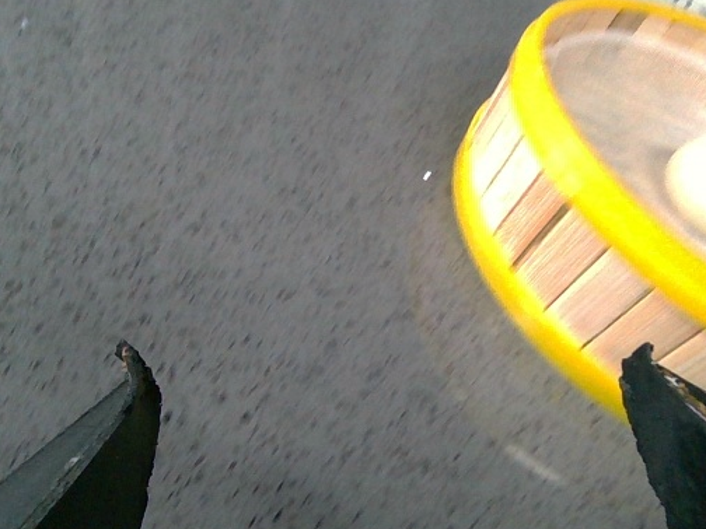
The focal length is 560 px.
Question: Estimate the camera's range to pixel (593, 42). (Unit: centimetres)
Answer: Roughly 28.8 cm from the viewpoint.

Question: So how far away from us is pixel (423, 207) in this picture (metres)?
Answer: Roughly 0.241 m.

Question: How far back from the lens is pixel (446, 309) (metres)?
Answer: Around 0.210 m.

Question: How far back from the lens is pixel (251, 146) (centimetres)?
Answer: The depth is 23.1 cm.

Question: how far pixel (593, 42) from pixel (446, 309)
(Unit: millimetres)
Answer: Just about 176 mm.

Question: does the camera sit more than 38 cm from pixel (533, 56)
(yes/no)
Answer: no

